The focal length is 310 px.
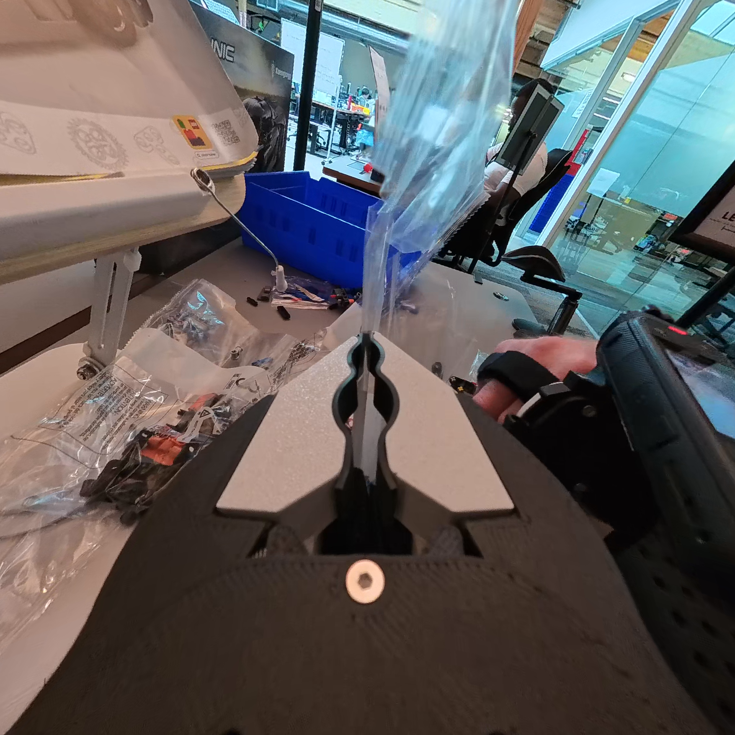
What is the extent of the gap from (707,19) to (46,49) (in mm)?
4924

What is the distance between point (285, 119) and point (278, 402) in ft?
2.246

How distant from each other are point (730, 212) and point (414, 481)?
2.789ft

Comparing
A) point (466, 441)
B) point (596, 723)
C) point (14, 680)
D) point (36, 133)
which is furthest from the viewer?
point (14, 680)

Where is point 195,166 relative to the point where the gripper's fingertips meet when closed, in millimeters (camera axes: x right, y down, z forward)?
(-93, -94, 16)

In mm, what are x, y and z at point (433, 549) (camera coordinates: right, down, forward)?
(12, 33, 57)

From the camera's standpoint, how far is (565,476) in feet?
0.506

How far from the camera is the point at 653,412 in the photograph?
0.352ft

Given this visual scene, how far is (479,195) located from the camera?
0.158 metres

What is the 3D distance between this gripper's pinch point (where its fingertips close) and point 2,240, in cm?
12.9

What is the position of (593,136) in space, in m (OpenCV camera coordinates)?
(2.856, -2.924, 3.903)

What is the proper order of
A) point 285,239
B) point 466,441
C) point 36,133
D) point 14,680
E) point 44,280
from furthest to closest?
point 285,239 > point 44,280 > point 14,680 > point 36,133 > point 466,441

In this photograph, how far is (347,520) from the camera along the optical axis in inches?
8.35

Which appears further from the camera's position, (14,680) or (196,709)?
(14,680)

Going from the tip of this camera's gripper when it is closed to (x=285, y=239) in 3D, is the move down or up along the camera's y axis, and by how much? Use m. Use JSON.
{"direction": "up", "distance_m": 0.184}

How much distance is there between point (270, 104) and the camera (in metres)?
0.502

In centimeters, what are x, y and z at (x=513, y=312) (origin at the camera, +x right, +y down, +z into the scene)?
(29.4, -11.1, 62.0)

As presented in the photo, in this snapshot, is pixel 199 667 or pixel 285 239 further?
pixel 285 239

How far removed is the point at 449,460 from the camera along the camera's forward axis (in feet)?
0.242

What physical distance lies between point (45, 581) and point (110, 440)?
0.079 meters

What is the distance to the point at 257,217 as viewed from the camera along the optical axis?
47.7 centimetres

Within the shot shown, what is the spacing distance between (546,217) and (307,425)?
5616 mm

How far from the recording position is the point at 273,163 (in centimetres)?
58.2

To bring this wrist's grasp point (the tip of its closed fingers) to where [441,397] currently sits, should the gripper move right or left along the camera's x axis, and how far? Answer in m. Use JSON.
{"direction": "right", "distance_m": 0.023}

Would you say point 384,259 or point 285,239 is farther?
point 285,239

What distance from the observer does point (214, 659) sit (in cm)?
4.1

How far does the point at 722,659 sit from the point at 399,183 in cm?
35.2
